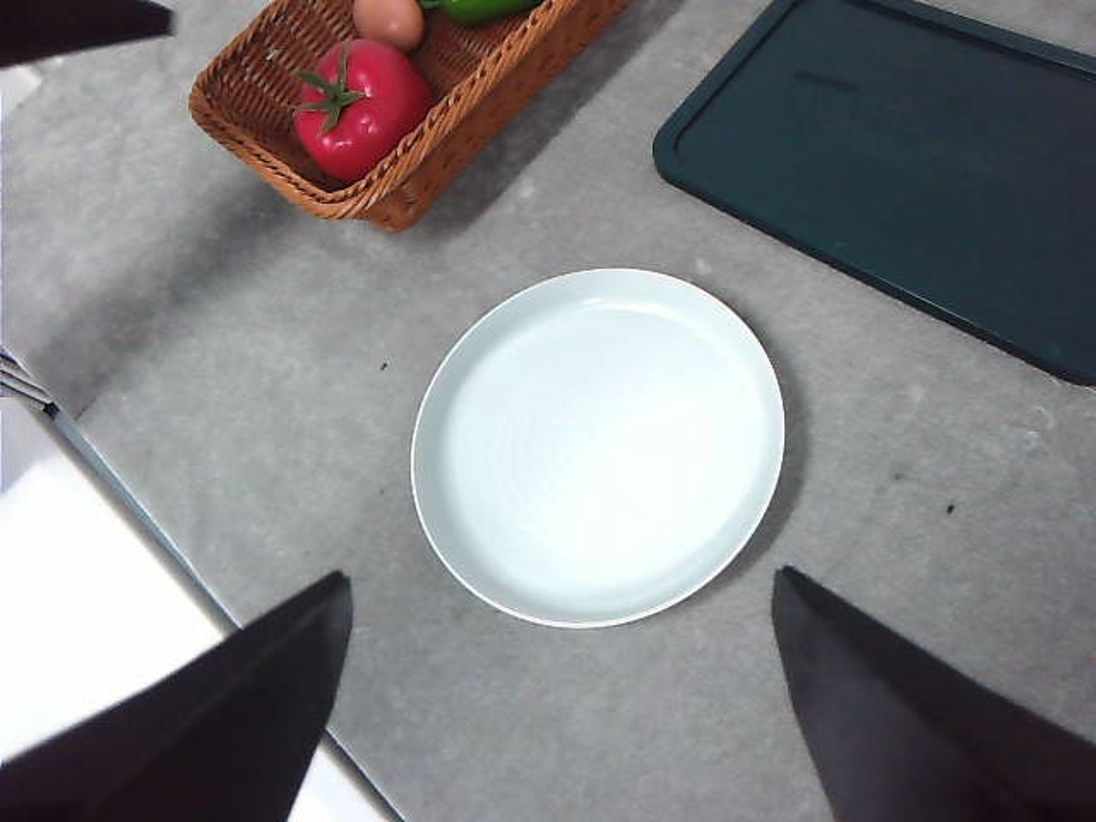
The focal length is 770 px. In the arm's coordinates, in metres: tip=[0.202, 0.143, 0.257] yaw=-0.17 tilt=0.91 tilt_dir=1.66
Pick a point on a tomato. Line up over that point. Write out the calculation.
Tomato: pixel (367, 95)
Spot straight below the gripper: (734, 740)
Error right in the picture ≈ -0.168 m
Error up in the picture ≈ 0.345 m
Picture right, in the arm's axes = (cos(yaw), sin(yaw)) = (cos(-0.17), sin(-0.17)) = (0.986, -0.169)
Picture up, in the arm's axes = (-sin(yaw), cos(yaw)) = (0.169, 0.986)
Move = error right × picture right + error up × picture up = -0.168 × (0.986, -0.169) + 0.345 × (0.169, 0.986) = (-0.107, 0.369) m
Target = tip + move = (0.202, 0.143) + (-0.107, 0.369) = (0.095, 0.512) m
Length of the move = √((-0.107)² + 0.369²) = 0.384 m
Already lined up (within 0.02 m)? 0.384 ≥ 0.02, so no
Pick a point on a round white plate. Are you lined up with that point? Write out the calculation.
Round white plate: pixel (600, 440)
Spot straight below the gripper: (734, 740)
Error right in the picture ≈ -0.051 m
Error up in the picture ≈ 0.137 m
Picture right, in the arm's axes = (cos(yaw), sin(yaw)) = (cos(-0.17), sin(-0.17)) = (0.986, -0.169)
Picture up, in the arm's axes = (-sin(yaw), cos(yaw)) = (0.169, 0.986)
Move = error right × picture right + error up × picture up = -0.051 × (0.986, -0.169) + 0.137 × (0.169, 0.986) = (-0.027, 0.144) m
Target = tip + move = (0.202, 0.143) + (-0.027, 0.144) = (0.175, 0.287) m
Length of the move = √((-0.027)² + 0.144²) = 0.147 m
Lined up (within 0.02 m)? 0.147 ≥ 0.02, so no
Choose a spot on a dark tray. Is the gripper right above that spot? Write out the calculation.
Dark tray: pixel (911, 141)
Spot straight below the gripper: (734, 740)
Error right in the picture ≈ 0.121 m
Error up in the picture ≈ 0.284 m
Picture right, in the arm's axes = (cos(yaw), sin(yaw)) = (cos(-0.17), sin(-0.17)) = (0.986, -0.169)
Picture up, in the arm's axes = (-sin(yaw), cos(yaw)) = (0.169, 0.986)
Move = error right × picture right + error up × picture up = 0.121 × (0.986, -0.169) + 0.284 × (0.169, 0.986) = (0.167, 0.260) m
Target = tip + move = (0.202, 0.143) + (0.167, 0.260) = (0.369, 0.403) m
Length of the move = √(0.167² + 0.260²) = 0.309 m
Lined up (within 0.02 m)? 0.309 ≥ 0.02, so no
